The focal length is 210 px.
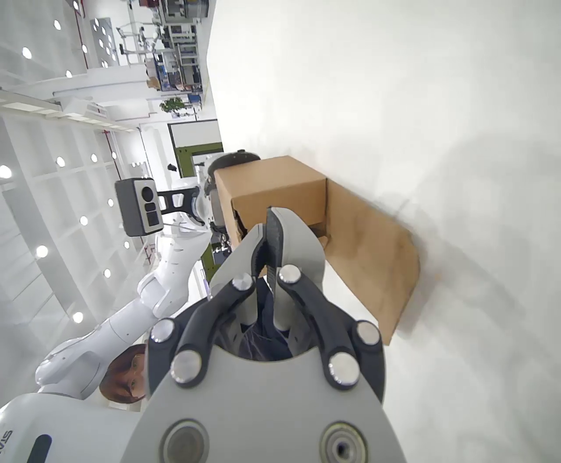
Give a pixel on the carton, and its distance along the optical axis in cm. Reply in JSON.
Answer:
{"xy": [271, 184], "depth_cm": 15.8}

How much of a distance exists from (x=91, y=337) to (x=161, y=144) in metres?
5.70

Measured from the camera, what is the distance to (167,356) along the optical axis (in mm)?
60

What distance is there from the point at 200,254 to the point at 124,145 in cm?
641.2

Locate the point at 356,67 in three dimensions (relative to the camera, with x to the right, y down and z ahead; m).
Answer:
(0.042, -0.080, 0.107)

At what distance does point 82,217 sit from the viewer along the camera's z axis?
160.63 inches

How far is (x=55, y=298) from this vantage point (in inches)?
130.34

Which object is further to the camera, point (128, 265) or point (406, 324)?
point (128, 265)

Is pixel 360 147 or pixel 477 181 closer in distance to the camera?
pixel 477 181

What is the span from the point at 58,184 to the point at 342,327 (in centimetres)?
564.6

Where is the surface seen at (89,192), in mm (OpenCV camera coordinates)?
(-4168, -554, 4398)

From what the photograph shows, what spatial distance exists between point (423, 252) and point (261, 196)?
0.341 feet

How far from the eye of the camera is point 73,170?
159.03 inches

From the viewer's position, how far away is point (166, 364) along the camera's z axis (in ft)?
0.19

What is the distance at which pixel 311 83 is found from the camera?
150 millimetres

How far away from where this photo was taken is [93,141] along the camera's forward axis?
4.68 meters

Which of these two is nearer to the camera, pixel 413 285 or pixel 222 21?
pixel 413 285

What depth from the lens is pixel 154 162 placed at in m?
5.26
